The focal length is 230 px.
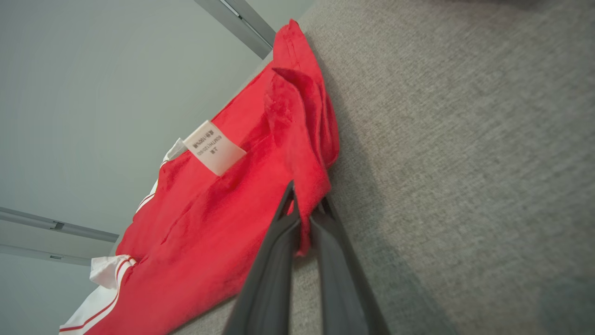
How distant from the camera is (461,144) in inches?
3.37

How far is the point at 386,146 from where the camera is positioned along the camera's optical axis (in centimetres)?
10.6

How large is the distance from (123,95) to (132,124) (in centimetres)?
8.3

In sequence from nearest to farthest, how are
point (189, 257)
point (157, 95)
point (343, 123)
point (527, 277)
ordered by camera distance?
point (527, 277) < point (343, 123) < point (189, 257) < point (157, 95)

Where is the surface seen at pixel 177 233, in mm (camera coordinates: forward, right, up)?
(190, -101, -56)

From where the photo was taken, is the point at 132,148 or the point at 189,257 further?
the point at 132,148

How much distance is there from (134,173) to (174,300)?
0.689 meters

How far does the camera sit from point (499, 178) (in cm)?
7.4

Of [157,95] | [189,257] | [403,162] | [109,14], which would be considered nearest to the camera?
[403,162]

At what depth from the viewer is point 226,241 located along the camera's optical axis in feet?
0.494

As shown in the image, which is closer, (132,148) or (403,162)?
(403,162)

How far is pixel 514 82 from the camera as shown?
8.1 cm

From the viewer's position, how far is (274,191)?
0.449 ft

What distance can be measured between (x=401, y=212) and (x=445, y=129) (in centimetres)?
3.8

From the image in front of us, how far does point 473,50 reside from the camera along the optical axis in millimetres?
96

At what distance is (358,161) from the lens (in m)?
0.113

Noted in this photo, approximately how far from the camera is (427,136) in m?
0.095

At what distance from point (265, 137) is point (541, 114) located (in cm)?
14.1

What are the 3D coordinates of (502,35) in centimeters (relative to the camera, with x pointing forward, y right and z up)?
(9.0, 8.5, 5.4)

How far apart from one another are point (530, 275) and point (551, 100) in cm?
5.7

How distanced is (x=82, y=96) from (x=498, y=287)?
2.498 feet

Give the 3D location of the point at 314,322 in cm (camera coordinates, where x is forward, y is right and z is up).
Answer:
(9.5, 0.7, -6.5)

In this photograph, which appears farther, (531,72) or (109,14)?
(109,14)
